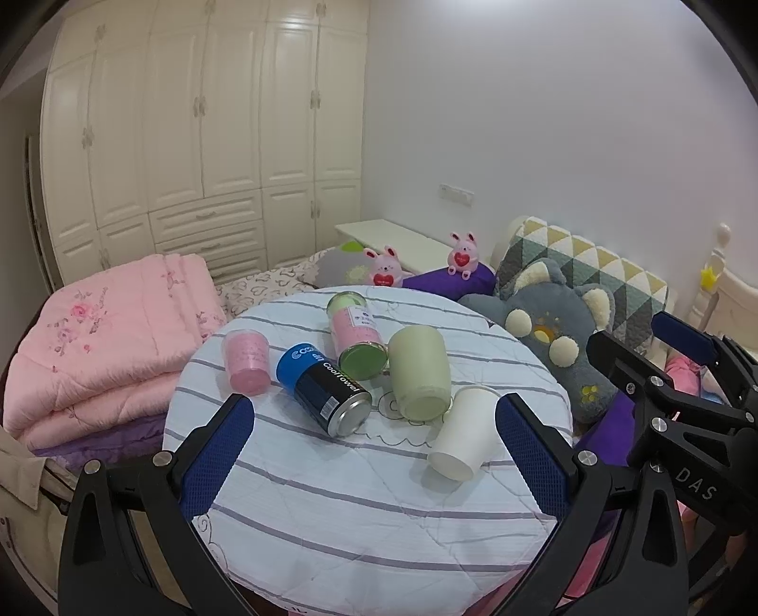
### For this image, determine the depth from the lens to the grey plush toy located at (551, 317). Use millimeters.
790 millimeters

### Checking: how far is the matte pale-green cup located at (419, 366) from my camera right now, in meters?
0.331 meters

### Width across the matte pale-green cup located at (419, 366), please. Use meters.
0.071 meters

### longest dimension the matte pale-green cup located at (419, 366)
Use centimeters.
12.2 centimeters

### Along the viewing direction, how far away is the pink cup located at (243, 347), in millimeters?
348 millimeters

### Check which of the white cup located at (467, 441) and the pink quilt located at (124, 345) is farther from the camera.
the pink quilt

